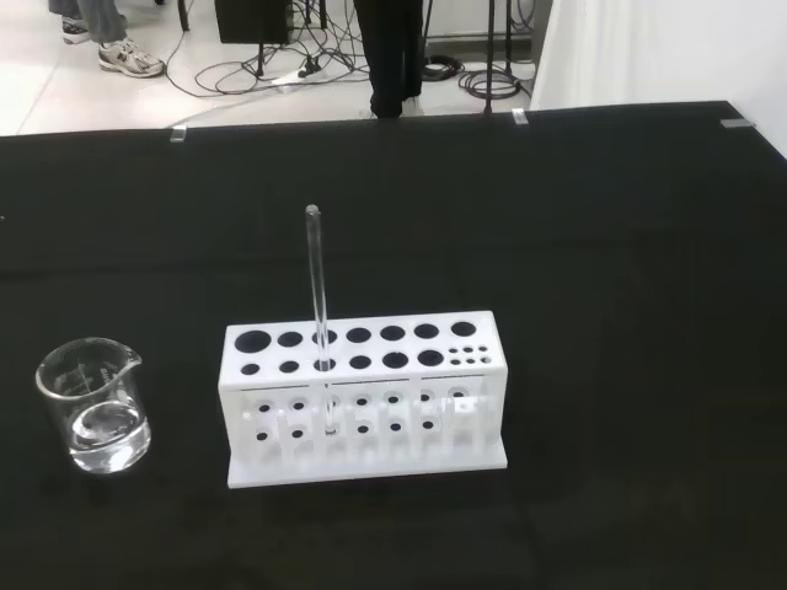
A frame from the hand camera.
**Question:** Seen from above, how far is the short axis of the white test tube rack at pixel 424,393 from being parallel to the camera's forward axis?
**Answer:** 4°

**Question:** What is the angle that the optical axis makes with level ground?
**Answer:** 40°

